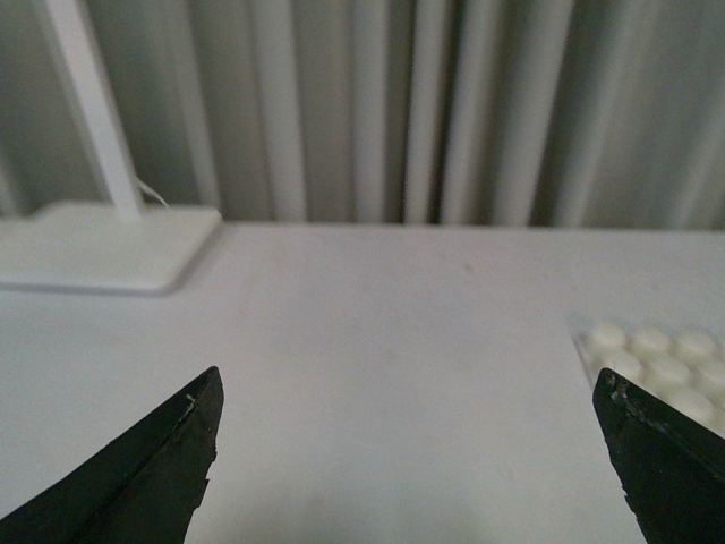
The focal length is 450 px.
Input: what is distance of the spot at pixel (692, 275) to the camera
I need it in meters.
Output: 0.445 meters
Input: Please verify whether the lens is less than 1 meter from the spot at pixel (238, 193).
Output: yes
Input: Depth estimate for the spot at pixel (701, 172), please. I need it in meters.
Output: 0.503 meters
